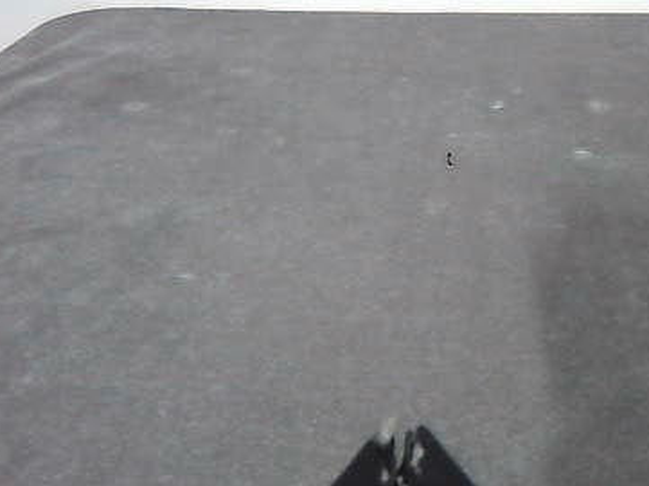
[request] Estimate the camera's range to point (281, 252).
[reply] 38.8 cm
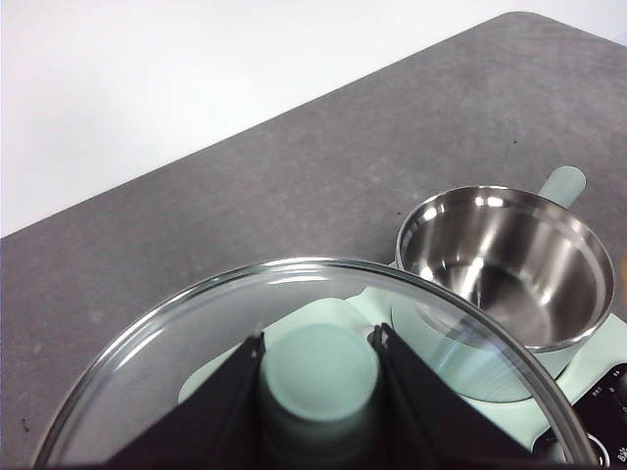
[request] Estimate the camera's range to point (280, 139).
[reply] 68.4 cm
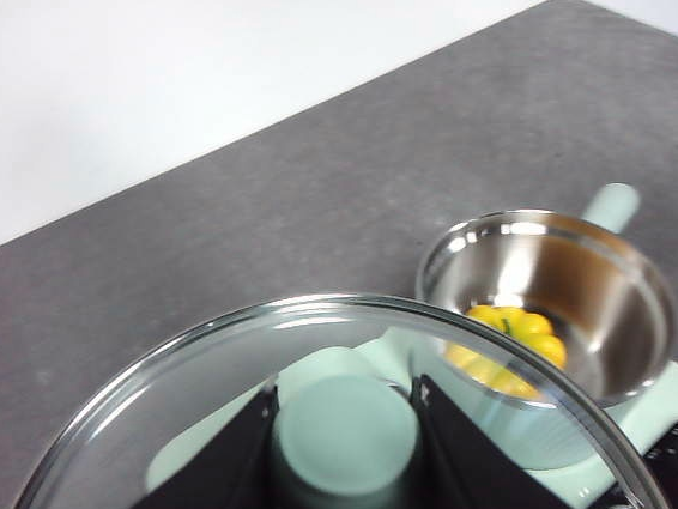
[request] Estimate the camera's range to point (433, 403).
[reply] 11.6 cm
